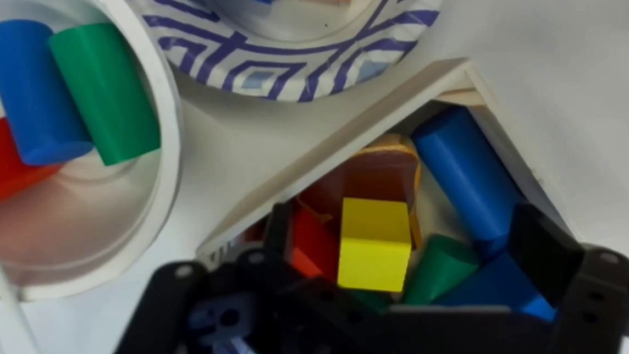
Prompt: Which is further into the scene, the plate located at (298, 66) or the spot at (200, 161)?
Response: Of the plate located at (298, 66) and the spot at (200, 161), the one with the larger depth is the spot at (200, 161).

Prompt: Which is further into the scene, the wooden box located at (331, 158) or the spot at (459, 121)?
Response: Of the wooden box located at (331, 158) and the spot at (459, 121), the one with the larger depth is the spot at (459, 121).

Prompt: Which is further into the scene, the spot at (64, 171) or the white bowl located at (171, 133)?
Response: Of the spot at (64, 171) and the white bowl located at (171, 133), the one with the larger depth is the spot at (64, 171).

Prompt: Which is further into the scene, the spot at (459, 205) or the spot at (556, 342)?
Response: Of the spot at (459, 205) and the spot at (556, 342), the one with the larger depth is the spot at (459, 205).

